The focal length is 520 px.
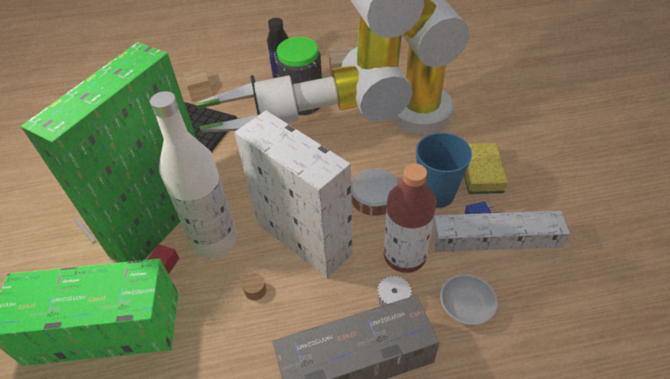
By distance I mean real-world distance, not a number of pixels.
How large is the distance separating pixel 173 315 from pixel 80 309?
13.2cm

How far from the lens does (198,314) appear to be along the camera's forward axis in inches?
30.55

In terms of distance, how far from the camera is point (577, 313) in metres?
0.756

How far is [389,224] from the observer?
0.743 m

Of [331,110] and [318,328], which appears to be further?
[331,110]

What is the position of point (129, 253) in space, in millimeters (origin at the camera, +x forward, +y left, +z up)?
(805, 320, -99)

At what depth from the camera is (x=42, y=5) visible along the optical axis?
1.383 metres

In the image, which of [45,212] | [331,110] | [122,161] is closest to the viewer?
[122,161]

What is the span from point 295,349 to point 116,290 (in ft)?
0.837

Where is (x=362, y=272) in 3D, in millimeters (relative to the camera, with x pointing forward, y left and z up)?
(814, -43, -130)

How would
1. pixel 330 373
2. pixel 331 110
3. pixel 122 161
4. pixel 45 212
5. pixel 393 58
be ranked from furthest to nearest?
pixel 331 110 → pixel 45 212 → pixel 393 58 → pixel 122 161 → pixel 330 373

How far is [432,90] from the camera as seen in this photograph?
95.7cm

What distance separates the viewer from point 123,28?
51.08 inches

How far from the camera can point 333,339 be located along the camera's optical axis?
2.208 feet

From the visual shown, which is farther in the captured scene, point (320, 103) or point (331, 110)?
point (331, 110)

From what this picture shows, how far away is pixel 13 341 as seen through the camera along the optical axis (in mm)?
676

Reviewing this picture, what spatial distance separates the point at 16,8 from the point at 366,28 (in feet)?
3.551

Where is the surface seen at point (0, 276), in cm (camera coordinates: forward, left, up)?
(83.2, 53.9, -14.1)

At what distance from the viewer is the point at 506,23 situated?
125.0 centimetres

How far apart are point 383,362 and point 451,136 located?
39.0 cm

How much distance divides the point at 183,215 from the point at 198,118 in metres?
0.340

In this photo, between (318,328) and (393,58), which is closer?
(318,328)

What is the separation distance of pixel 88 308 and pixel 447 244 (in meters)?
0.526
